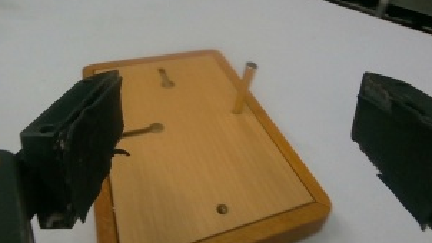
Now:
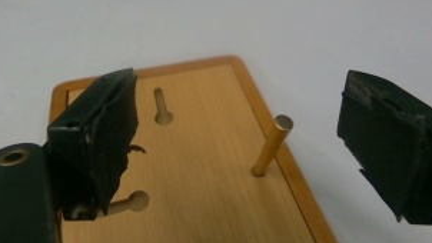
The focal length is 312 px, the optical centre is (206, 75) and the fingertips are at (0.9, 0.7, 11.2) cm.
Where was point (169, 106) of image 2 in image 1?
[170, 78]
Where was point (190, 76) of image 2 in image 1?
[183, 61]
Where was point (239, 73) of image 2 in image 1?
[219, 59]
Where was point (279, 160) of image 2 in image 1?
[250, 105]
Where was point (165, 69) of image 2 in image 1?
[164, 57]
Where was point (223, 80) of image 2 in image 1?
[208, 64]
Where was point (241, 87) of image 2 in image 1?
[220, 67]
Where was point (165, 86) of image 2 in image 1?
[166, 67]
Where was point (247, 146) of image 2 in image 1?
[227, 98]
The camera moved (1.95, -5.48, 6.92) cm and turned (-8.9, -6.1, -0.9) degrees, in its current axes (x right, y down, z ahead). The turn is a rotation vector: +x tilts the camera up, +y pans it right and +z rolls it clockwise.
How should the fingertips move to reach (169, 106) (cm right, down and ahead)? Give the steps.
In image 1: (170, 78)
Lens distortion: small
With the camera's turn undone = (170, 78) rotated by (8.9, 6.1, 0.9) degrees = (204, 29)
Shift in y = 29 - 106 = -77 px
Pixels from centre = 29 - 75 = -46 px
Depth = (focal length * move down - pixels from centre * move ahead) / shift = (312 * (-5.48) - (-46) * 6.92) / (-77) = (-1709.76 - (-318.32)) / (-77) = -1391.44 / (-77) = 18.1 cm
Right of the camera = (x - centre x) * depth / focal length = (169 - 206) * 18.1 / 312 = -2.1 cm
Down from the camera = (y - centre y) * depth / focal length = (106 - 75) * 18.1 / 312 = 1.8 cm
Offset = (right, down, depth) - fingertips = (-2.1, 1.8, 18.1) - (0.9, 0.7, 11.2) = (-3.0, 1.1, 6.9) cm
If I closed now, would that point be between the fingertips? no
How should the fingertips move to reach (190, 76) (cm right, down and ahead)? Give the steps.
In image 1: (183, 61)
Lens distortion: small
With the camera's turn undone = (183, 61) rotated by (8.9, 6.1, 0.9) degrees = (217, 12)
Shift in y = 12 - 76 = -64 px
Pixels from centre = 12 - 75 = -63 px
Depth = (focal length * move down - pixels from centre * move ahead) / shift = (312 * (-5.48) - (-63) * 6.92) / (-64) = (-1709.76 - (-435.96)) / (-64) = -1273.8 / (-64) = 19.9 cm
Right of the camera = (x - centre x) * depth / focal length = (190 - 206) * 19.9 / 312 = -1.0 cm
Down from the camera = (y - centre y) * depth / focal length = (76 - 75) * 19.9 / 312 = 0.1 cm
Offset = (right, down, depth) - fingertips = (-1.0, 0.1, 19.9) - (0.9, 0.7, 11.2) = (-1.9, -0.6, 8.7) cm
If I closed now, would that point be between the fingertips? no
